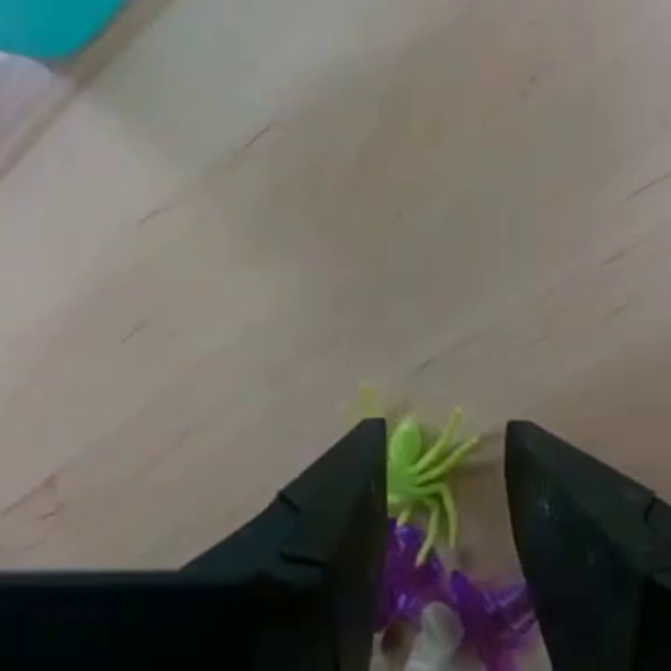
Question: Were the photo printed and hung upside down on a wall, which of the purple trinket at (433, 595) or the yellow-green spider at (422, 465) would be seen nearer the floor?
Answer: the yellow-green spider

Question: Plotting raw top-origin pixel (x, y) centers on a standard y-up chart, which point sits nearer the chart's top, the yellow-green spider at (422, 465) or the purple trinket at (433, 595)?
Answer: the purple trinket

